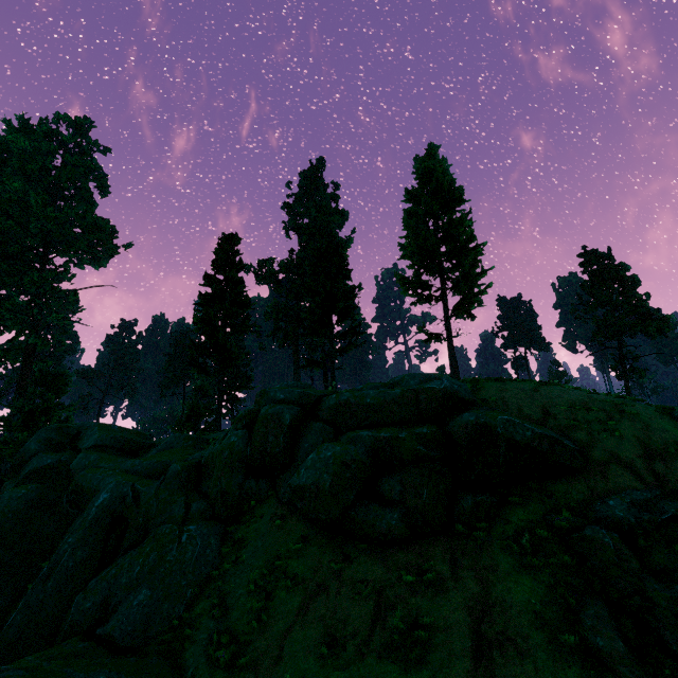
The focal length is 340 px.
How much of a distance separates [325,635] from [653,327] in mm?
45653

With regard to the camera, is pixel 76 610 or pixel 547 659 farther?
pixel 76 610

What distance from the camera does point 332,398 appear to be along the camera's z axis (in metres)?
13.7

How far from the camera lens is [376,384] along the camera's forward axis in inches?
558

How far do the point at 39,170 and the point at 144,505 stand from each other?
189ft

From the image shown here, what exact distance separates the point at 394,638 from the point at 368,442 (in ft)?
14.5

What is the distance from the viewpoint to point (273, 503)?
1191 centimetres

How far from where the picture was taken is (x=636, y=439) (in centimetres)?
959

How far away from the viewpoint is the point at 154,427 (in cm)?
7381

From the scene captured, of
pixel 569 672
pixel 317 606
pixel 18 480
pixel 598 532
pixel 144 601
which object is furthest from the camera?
pixel 18 480

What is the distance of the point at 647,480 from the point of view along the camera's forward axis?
838 centimetres

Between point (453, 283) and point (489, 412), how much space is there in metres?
10.9

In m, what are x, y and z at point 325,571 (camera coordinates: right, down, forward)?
(-0.35, 6.14, 8.95)

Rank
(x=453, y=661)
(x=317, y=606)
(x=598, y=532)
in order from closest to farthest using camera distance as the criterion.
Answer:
(x=453, y=661) → (x=598, y=532) → (x=317, y=606)

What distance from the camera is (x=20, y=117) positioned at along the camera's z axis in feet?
191

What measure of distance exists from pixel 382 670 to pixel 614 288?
4543 centimetres

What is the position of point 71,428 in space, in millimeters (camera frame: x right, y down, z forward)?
(-16459, 5508, 20859)

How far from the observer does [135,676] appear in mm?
7855

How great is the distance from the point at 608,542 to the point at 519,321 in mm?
70482

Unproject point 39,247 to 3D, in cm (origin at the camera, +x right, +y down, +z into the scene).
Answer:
(-4698, -1439, 5322)

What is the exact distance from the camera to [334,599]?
8.29m

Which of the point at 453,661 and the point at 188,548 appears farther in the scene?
the point at 188,548

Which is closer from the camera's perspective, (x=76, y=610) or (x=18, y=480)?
(x=76, y=610)
